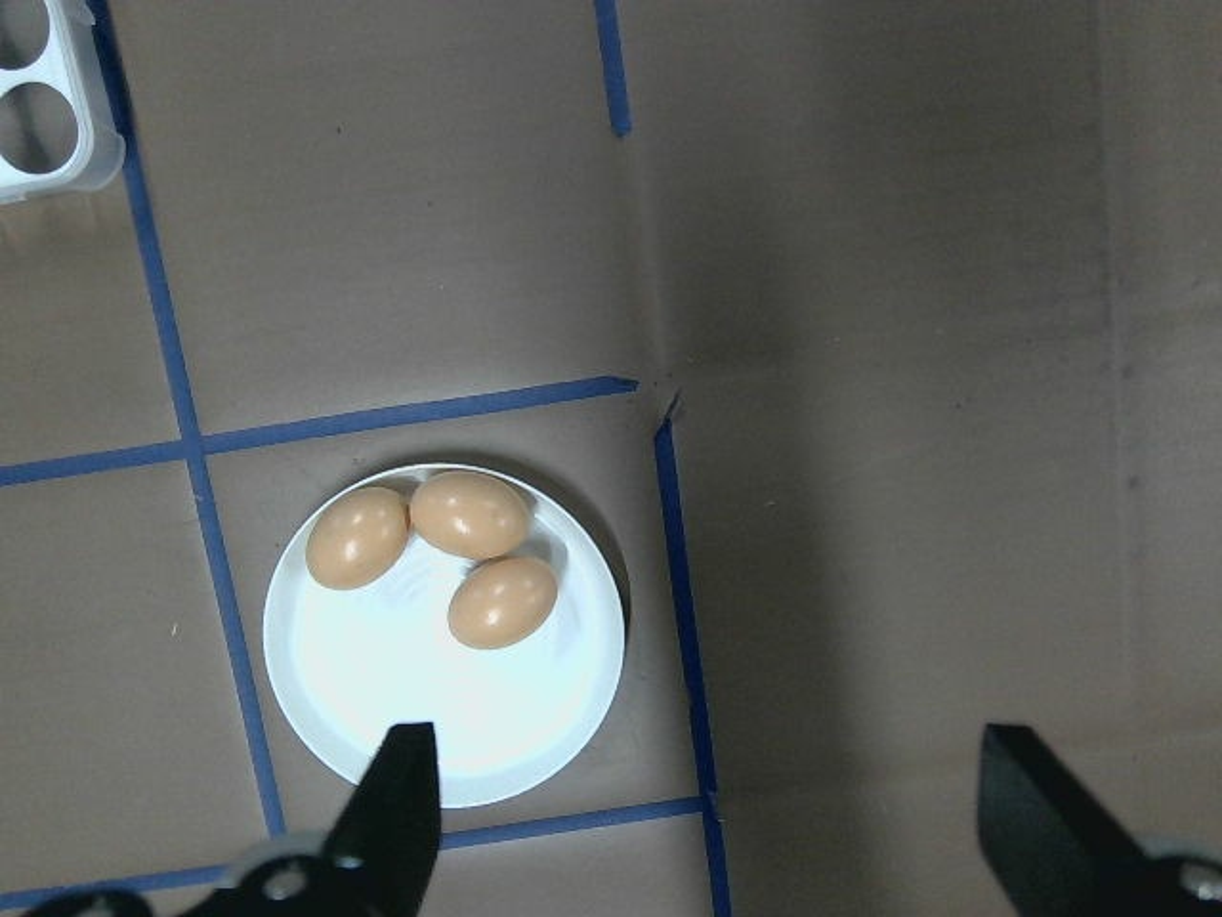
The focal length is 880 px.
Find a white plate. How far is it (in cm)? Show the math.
Position in the image: (367, 660)
Edge pixels: (270, 585), (617, 677)
Size in the image = √((617 - 270)² + (677 - 585)²) = 359 px
True size ≈ 18.4 cm
Distance = focal length · true size / size in the image = 880 · 18.4 / 359 = 45.1 cm
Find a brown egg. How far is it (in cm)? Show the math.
Position in the image: (468, 514)
Edge pixels: (412, 494), (525, 532)
Size in the image = √((525 - 412)² + (532 - 494)²) = 119 px
True size ≈ 5.7 cm
Distance = focal length · true size / size in the image = 880 · 5.7 / 119 = 42.2 cm
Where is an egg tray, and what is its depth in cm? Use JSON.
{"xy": [58, 125], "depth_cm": 41.9}
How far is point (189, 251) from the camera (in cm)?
43.6
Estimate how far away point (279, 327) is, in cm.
44.2
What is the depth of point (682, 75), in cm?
42.6
